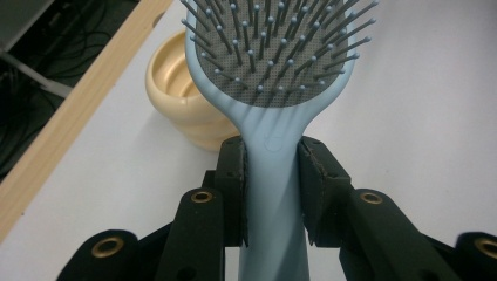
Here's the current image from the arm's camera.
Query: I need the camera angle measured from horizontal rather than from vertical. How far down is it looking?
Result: Roughly 65 deg.
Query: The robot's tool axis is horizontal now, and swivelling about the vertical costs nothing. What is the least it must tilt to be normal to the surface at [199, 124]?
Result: Roughly 2 deg.
